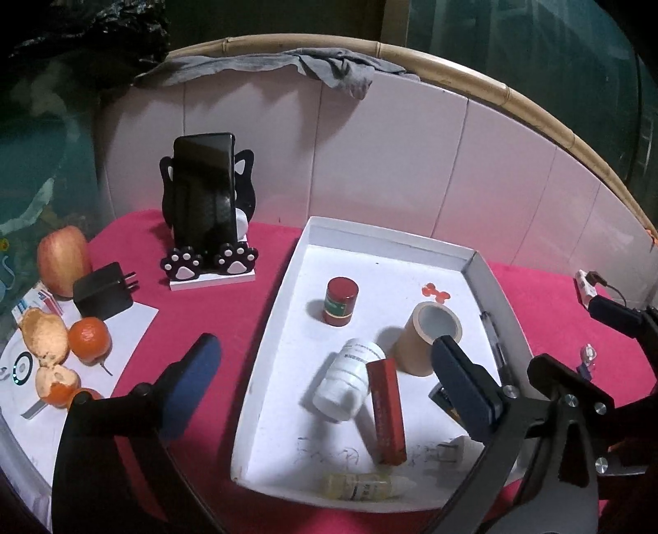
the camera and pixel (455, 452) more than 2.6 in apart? yes
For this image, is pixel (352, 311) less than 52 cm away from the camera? yes
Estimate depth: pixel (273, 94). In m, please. 0.261 m
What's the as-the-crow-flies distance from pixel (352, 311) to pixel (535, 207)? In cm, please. 38.0 cm
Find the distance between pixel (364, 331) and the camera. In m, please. 0.239 m
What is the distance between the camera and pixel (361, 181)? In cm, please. 32.8 cm
